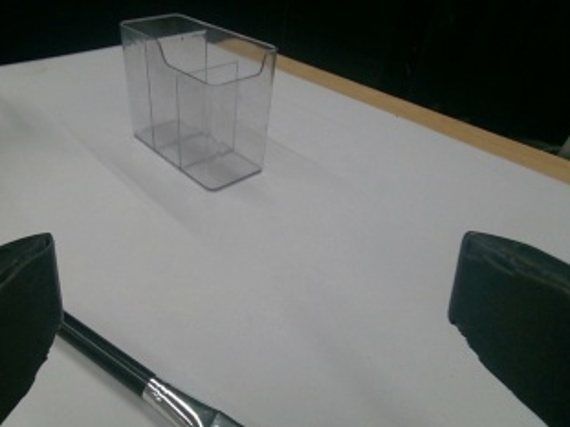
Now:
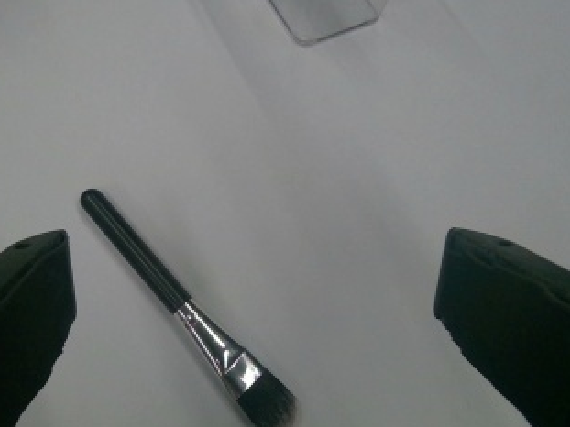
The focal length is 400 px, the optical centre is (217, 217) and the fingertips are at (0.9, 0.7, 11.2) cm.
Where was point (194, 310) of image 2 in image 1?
[161, 384]
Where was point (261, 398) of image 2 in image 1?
out of view
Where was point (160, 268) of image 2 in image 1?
[120, 353]
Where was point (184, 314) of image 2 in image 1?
[152, 391]
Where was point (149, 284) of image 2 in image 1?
[111, 372]
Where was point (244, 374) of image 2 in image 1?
out of view
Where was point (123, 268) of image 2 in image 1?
[83, 368]
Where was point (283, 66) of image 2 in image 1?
[200, 205]
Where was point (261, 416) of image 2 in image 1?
out of view
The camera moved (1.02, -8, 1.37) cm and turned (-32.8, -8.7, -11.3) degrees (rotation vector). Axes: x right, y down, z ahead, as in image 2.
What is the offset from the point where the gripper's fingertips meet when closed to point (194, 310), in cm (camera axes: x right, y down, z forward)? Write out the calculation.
Same point in image 1: (161, 384)
Lens distortion: small
Corrected for the turn = (161, 384) rotated by (32.8, 8.7, 11.3) degrees = (218, 139)
Shift in y = 139 - 310 = -171 px
Pixels from centre = 139 - 217 = -78 px
Depth = (focal length * move down - pixels from centre * move ahead) / shift = (400 * (-8) - (-78) * 1.37) / (-171) = (-3200 - (-106.86)) / (-171) = -3093.14 / (-171) = 18.1 cm
Right of the camera = (x - centre x) * depth / focal length = (194 - 217) * 18.1 / 400 = -1.0 cm
Down from the camera = (y - centre y) * depth / focal length = (310 - 217) * 18.1 / 400 = 4.2 cm
From the fingertips = (right, down, depth) - fingertips = (-1.0, 4.2, 18.1) - (0.9, 0.7, 11.2) = (-1.9, 3.5, 6.9) cm
Between the fingers? no
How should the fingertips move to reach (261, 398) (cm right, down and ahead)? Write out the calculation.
Same point in image 1: out of view, so can't triangulate
Estimated depth: about 17.2 cm
Right of the camera = (x - centre x) * depth / focal length = (261 - 217) * 17.2 / 400 = 1.9 cm
Down from the camera = (y - centre y) * depth / focal length = (398 - 217) * 17.2 / 400 = 7.8 cm
From the fingertips = (right, down, depth) - fingertips = (1.9, 7.8, 17.2) - (0.9, 0.7, 11.2) = (1.0, 7.1, 6.0) cm
Between the fingers? no
